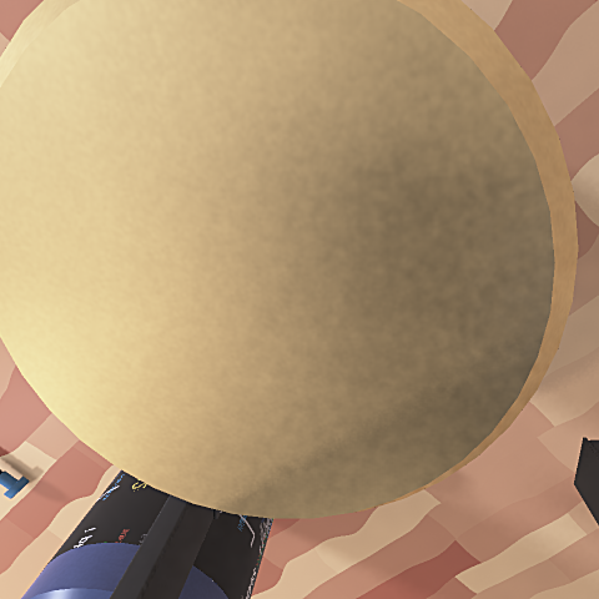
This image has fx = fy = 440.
Q1. To grab the can @ (272, 241), do I steer left or right?
A1. left

Q2. To grab the bolt @ (4, 478), do I steer left or right?
A2. left

Q3. how far ahead along the gripper direction is the bolt @ (4, 478)
Report lengths in centimetres. Number only.
A3. 6.0

Q4. What is the distance between the camera and the can @ (272, 241) (centimetres)? Number only.
A4. 4.8

Q5. Seen from my wrist camera, is the bolt @ (4, 478) above or below my line, and how far (centimetres)?
A5. down by 6.2

